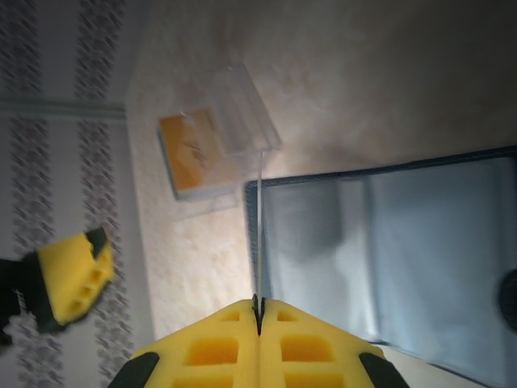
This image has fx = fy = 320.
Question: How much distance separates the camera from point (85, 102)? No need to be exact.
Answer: Close to 780 mm.

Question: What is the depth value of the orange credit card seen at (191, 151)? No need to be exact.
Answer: Roughly 294 mm.

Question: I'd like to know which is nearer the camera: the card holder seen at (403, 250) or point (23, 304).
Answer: The card holder seen at (403, 250).

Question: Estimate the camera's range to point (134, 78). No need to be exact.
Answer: 678 mm.

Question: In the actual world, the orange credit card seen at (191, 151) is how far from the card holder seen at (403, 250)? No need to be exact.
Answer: The distance is about 201 mm.

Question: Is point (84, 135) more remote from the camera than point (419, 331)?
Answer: Yep

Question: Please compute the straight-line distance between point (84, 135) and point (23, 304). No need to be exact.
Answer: 666 mm

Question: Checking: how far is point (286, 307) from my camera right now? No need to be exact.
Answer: I'd estimate 85 mm.

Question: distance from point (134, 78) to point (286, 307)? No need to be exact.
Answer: Best guess: 712 mm.

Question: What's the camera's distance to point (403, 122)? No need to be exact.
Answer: That's 170 mm.

